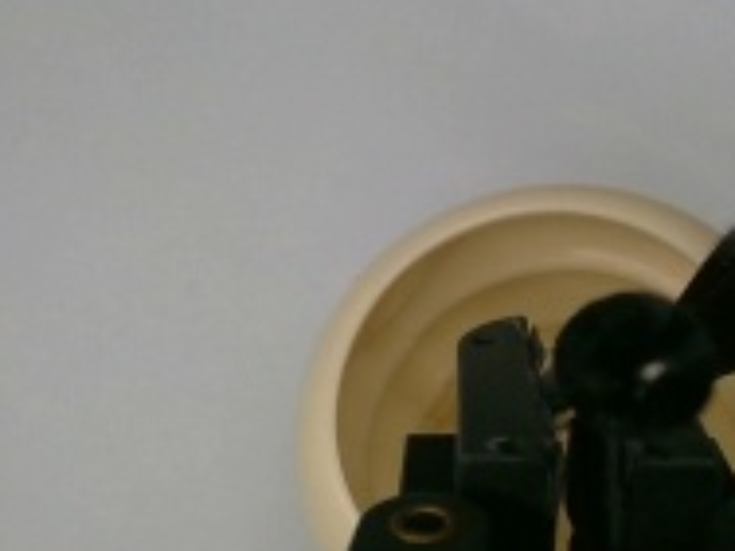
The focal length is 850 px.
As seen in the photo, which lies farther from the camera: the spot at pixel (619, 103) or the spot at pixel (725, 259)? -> the spot at pixel (619, 103)
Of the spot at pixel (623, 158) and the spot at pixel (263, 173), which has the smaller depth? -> the spot at pixel (623, 158)
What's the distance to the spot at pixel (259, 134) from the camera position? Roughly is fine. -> 33 cm
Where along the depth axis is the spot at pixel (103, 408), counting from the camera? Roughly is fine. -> 30 cm
